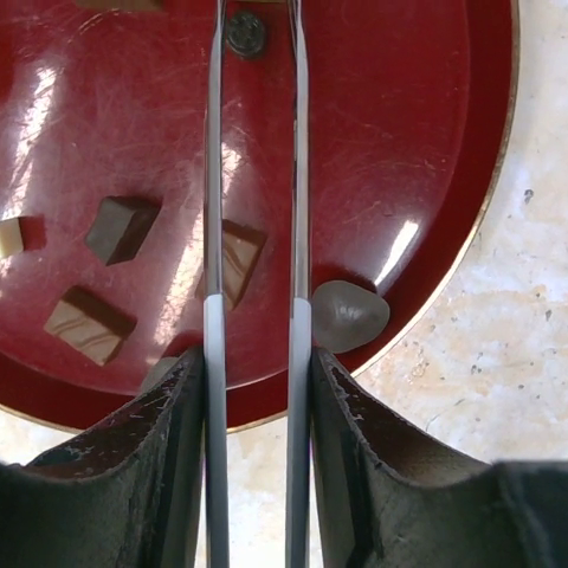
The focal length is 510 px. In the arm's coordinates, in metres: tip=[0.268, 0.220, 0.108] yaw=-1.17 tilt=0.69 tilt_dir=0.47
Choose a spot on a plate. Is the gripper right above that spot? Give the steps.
Plate: pixel (81, 130)
Going straight down, the gripper lands at: (275, 297)
Gap right in the image ≈ -0.086 m
Gap up in the image ≈ 0.073 m
Image right, in the arm's axes = (cos(yaw), sin(yaw)) = (cos(-1.17), sin(-1.17)) = (0.390, -0.921)
Image up, in the arm's axes = (-sin(yaw), cos(yaw)) = (0.921, 0.390)
Move = gap right × image right + gap up × image up = -0.086 × (0.390, -0.921) + 0.073 × (0.921, 0.390) = (0.034, 0.108) m
New position = tip + move = (0.268, 0.220) + (0.034, 0.108) = (0.302, 0.328) m
Distance to move = √(0.034² + 0.108²) = 0.113 m
Lined up (within 0.02 m)? 0.113 ≥ 0.02, so no
